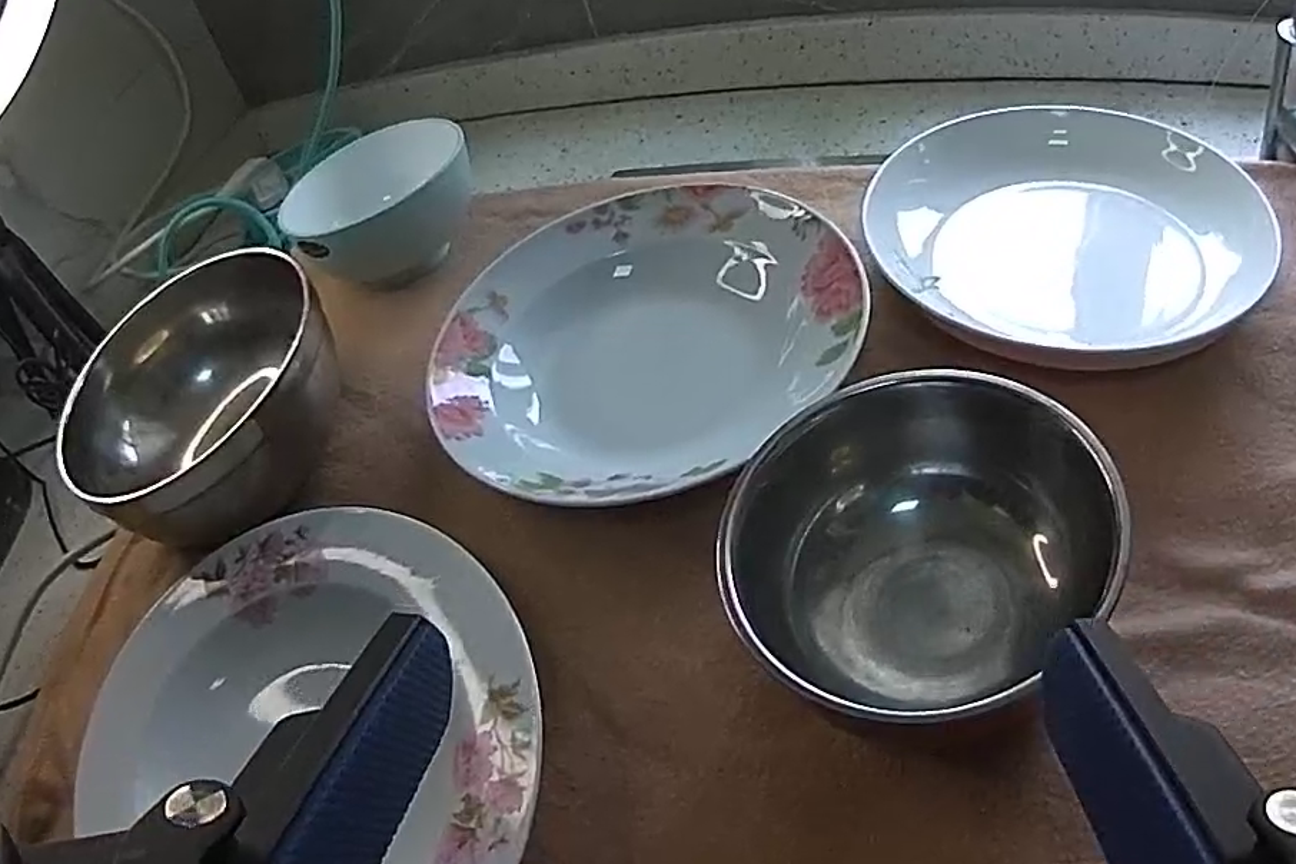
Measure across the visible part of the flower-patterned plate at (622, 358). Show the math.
Real size ≈ 17.7 cm
Edge pixels: (435, 430), (859, 257)
Size in the image = sqrt((859 - 435)^2 + (430 - 257)^2) = 458 px
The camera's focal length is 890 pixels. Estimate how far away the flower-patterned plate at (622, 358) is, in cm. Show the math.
Distance from the camera = focal length * real size / size in the image = 890 * 17.7 / 458 = 34.4 cm
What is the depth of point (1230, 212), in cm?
34.1
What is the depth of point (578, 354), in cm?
37.8
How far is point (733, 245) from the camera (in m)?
0.383
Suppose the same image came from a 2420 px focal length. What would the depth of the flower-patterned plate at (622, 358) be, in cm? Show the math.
Distance from the camera = focal length * real size / size in the image = 2420 * 17.7 / 458 = 93.5 cm
